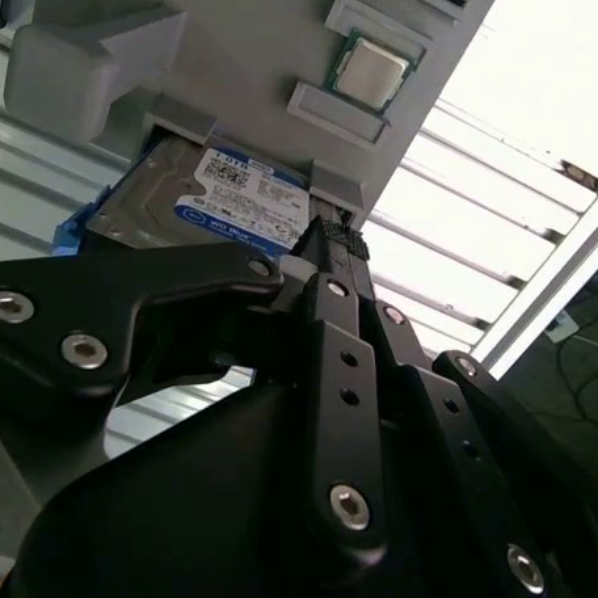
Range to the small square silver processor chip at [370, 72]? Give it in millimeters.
It's roughly 274 mm from the lens.
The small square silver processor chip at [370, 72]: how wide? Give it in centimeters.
Probably around 3.3 cm.
